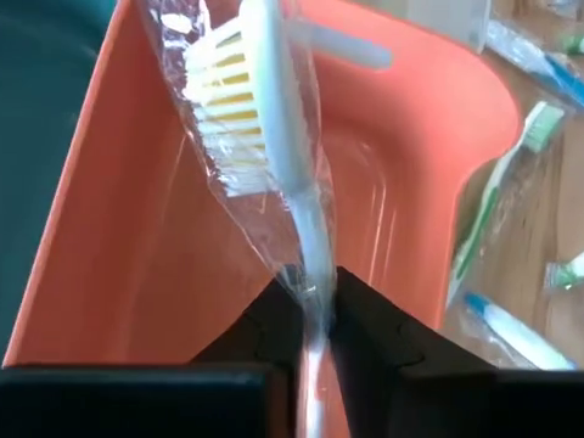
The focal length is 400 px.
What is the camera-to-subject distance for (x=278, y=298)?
0.273ft

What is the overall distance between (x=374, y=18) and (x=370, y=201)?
93 millimetres

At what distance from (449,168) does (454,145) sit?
0.011 metres

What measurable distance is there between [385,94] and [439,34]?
3.1 centimetres

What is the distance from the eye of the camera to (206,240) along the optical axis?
18.4 cm

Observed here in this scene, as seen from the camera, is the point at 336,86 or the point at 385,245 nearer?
the point at 336,86

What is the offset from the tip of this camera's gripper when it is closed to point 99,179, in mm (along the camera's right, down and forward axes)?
(-65, -32, 9)

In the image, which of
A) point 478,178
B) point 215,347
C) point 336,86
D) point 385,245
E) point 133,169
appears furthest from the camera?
point 478,178

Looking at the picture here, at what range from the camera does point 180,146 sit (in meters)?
0.181

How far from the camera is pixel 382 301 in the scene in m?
0.083

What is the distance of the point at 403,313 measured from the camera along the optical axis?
3.04 inches

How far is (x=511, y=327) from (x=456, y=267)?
1.77 inches

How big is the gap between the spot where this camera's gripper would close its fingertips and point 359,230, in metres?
0.099

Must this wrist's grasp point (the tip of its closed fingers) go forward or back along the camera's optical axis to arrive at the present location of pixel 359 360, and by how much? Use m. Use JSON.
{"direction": "back", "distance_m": 0.035}

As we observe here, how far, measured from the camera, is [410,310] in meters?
0.175

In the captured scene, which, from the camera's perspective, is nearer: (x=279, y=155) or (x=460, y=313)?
(x=279, y=155)

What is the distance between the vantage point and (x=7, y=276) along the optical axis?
0.534 feet

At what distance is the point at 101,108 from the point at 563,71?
10.85 inches

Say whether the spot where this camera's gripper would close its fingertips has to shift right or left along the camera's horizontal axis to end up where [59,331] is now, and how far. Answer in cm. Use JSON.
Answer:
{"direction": "left", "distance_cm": 7.5}

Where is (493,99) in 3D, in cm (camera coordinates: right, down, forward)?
(7.5, -4.4, 14.8)

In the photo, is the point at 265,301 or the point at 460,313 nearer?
the point at 265,301

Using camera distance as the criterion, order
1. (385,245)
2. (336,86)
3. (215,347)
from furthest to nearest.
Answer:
(385,245)
(336,86)
(215,347)

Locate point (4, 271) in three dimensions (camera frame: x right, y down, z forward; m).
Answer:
(-0.123, 0.023, 0.163)

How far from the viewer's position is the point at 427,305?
16.5 cm

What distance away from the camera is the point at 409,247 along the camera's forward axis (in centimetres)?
18.9

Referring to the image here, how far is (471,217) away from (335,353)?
0.166m

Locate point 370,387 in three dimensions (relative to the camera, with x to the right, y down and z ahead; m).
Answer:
(0.014, 0.030, 0.069)
